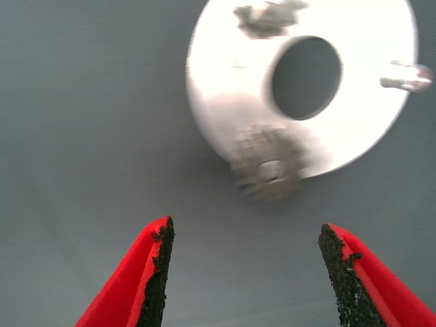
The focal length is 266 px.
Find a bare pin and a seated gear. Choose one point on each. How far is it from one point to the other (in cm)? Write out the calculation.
Bare pin: pixel (408, 75), depth: about 16.4 cm
Seated gear: pixel (269, 167), depth: about 18.7 cm
Gap in the image plane: about 10.2 cm
Depth gap = 18.7 - 16.4 = 2.3 cm
Distance = sqrt(gap in the image plane^2 + depth gap^2) = sqrt(10.2^2 + 2.3^2) = 10.5 cm
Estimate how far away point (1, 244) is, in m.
0.208
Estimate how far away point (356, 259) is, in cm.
7.7
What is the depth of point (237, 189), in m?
0.200
